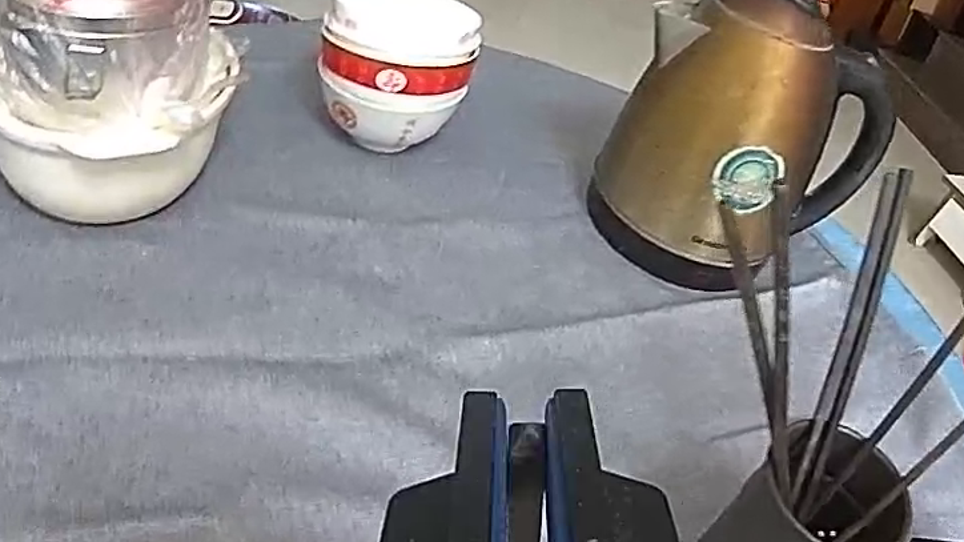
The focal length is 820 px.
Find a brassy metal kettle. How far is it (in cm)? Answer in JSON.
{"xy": [727, 117], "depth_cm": 53.0}
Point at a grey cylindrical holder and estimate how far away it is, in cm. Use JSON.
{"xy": [834, 517], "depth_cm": 36.0}
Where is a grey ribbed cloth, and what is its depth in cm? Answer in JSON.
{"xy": [195, 357], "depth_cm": 41.4}
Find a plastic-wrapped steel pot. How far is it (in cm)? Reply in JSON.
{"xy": [108, 17], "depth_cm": 39.7}
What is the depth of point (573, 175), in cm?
66.2
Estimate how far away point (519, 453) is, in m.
0.11
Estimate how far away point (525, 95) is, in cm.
75.0
